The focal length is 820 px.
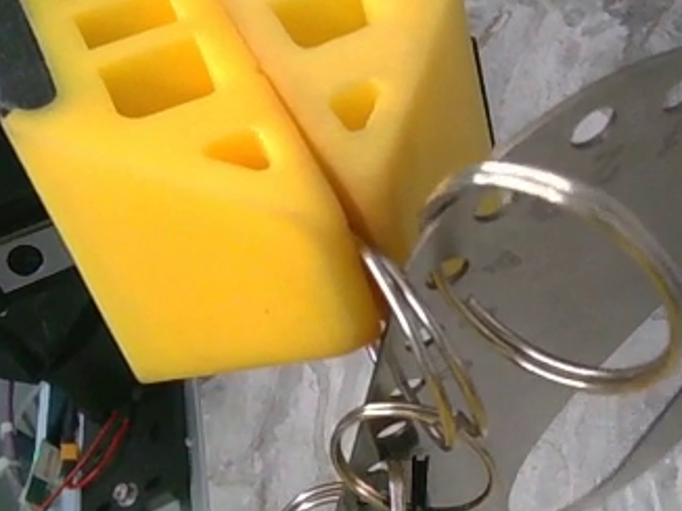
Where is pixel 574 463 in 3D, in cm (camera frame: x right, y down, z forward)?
(10.4, 9.3, 35.5)

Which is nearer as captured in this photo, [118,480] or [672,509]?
[672,509]

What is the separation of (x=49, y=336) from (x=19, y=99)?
0.387 metres

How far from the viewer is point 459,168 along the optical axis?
0.087 m

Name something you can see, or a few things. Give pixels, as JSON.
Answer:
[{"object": "keyring", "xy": [553, 371]}]

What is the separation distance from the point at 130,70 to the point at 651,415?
0.321 m

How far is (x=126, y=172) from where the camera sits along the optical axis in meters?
0.076

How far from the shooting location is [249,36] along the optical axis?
0.085 metres

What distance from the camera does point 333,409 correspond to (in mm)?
445

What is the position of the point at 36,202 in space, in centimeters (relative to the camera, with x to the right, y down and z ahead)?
(-5.3, -0.9, 14.6)

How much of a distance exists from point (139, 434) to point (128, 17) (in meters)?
0.433

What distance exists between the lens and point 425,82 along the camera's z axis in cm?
8.0

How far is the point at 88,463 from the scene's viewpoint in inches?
19.45

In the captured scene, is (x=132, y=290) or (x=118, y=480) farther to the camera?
(x=118, y=480)

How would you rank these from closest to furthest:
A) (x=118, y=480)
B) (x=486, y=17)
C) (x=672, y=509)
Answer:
(x=672, y=509)
(x=118, y=480)
(x=486, y=17)

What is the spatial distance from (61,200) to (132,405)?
447mm

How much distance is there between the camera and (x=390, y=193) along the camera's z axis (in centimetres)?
7.3

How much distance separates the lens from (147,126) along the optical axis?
0.256 feet
